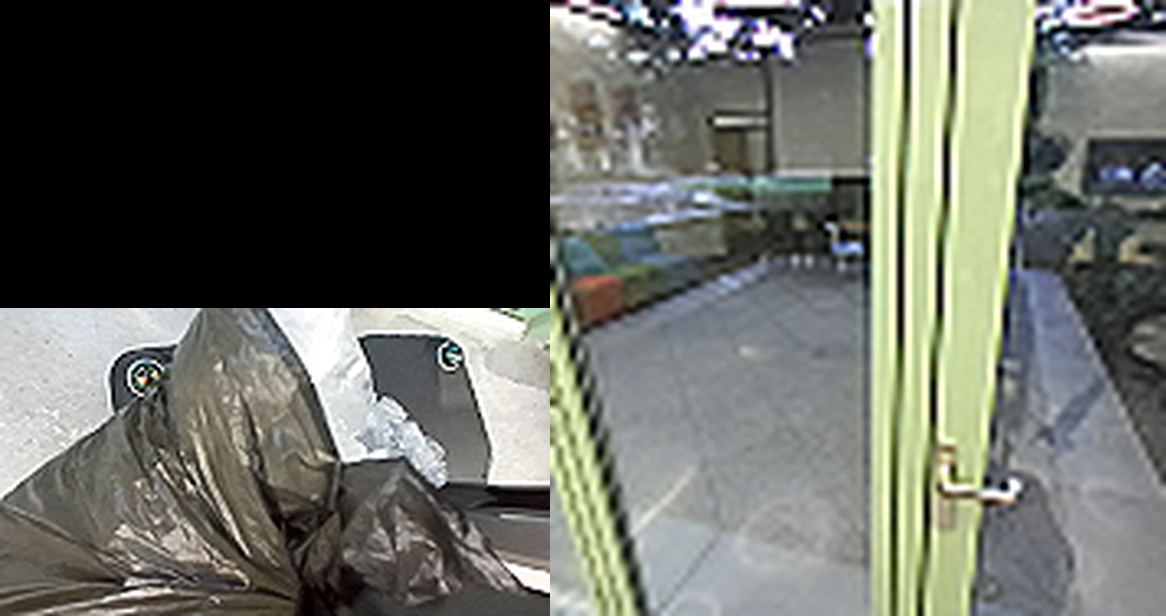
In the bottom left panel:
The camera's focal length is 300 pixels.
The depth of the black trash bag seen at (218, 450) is 125 mm.
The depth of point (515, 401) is 1018 mm.
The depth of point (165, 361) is 415 mm.
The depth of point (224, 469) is 125 mm.
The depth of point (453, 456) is 539 mm.
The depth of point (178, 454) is 131 mm.
